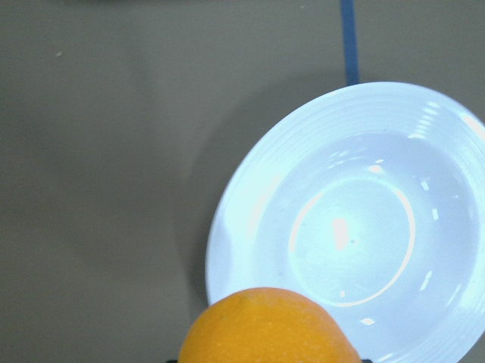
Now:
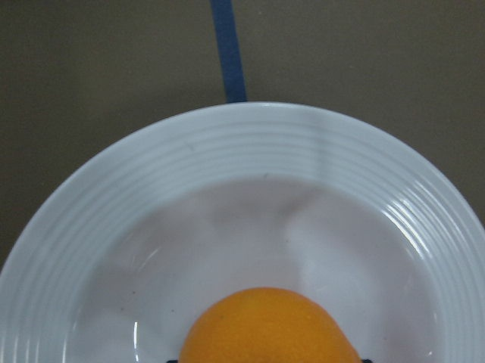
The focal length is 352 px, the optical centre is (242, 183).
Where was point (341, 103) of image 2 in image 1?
[430, 80]
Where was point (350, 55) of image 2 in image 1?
[437, 48]
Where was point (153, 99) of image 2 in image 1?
[313, 74]
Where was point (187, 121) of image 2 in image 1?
[361, 88]
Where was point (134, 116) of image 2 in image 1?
[300, 85]
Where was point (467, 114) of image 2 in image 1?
out of view
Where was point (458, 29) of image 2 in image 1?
out of view
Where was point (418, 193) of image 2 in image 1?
out of view
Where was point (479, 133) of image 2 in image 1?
out of view
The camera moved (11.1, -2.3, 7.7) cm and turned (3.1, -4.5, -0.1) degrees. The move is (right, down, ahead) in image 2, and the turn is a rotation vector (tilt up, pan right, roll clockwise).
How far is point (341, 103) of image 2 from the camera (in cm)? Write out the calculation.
Match in image 1: (430, 80)
Lens distortion: small
Corrected for the turn = (430, 80) rotated by (-3.1, 4.5, 0.1) degrees = (464, 96)
Disparity in x = 464 - 341 = 123 px
Pixels from centre = 464 - 242 = 222 px
Depth = (focal length * move right - pixels from centre * move ahead) / disparity = (352 * 11.1 - 222 * 7.7) / 123 = (3907.2 - 1709.4) / 123 = 2197.8 / 123 = 17.9 cm
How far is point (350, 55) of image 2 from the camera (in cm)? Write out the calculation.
Match in image 1: (437, 48)
Lens distortion: small
Corrected for the turn = (437, 48) rotated by (-3.1, 4.5, 0.1) degrees = (471, 64)
Disparity in x = 471 - 350 = 121 px
Pixels from centre = 471 - 242 = 229 px
Depth = (focal length * move right - pixels from centre * move ahead) / disparity = (352 * 11.1 - 229 * 7.7) / 121 = (3907.2 - 1763.3) / 121 = 2143.9 / 121 = 17.7 cm
